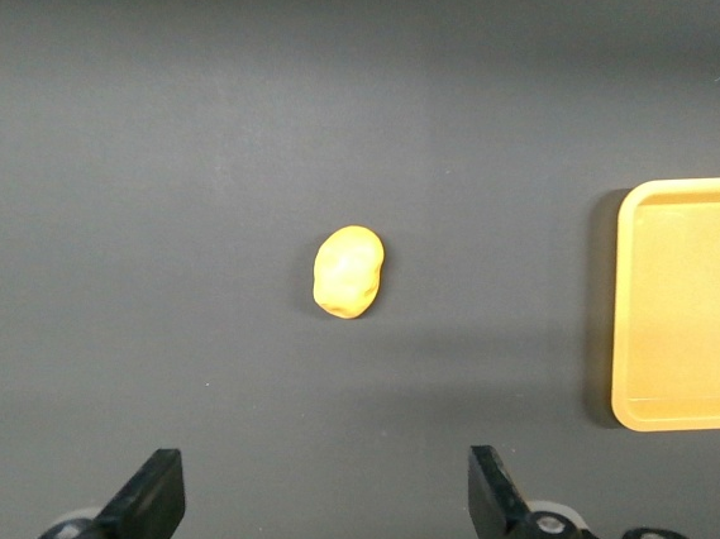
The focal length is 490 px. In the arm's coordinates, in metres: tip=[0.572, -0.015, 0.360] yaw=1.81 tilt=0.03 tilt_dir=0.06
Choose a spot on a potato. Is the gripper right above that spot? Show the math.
Potato: pixel (348, 271)
Spot straight below the gripper: (350, 316)
Gap right in the picture ~ 0.000 m
Gap up in the picture ~ 0.047 m
Picture right, in the arm's axes = (cos(yaw), sin(yaw)) = (cos(1.81), sin(1.81)) = (-0.237, 0.972)
Picture up, in the arm's axes = (-sin(yaw), cos(yaw)) = (-0.972, -0.237)
Move = gap right * picture right + gap up * picture up = 0.000 * (-0.237, 0.972) + 0.047 * (-0.972, -0.237) = (-0.046, -0.011) m
Target = tip + move = (0.572, -0.015) + (-0.046, -0.011) = (0.526, -0.026) m
Length of the move = sqrt((-0.046)**2 + (-0.011)**2) = 0.047 m
Lined up (within 0.02 m)? 0.047 >= 0.02, so no
